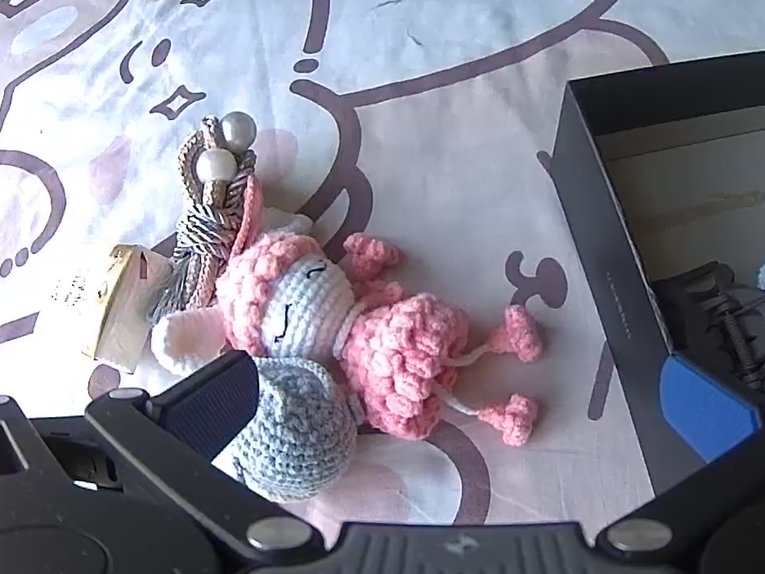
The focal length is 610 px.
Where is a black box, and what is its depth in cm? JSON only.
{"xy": [744, 158], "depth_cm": 30.3}
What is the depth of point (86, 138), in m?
0.328
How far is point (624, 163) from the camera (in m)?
0.301
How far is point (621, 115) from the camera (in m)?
0.270
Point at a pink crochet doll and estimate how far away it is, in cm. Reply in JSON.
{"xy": [286, 298], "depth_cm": 22.2}
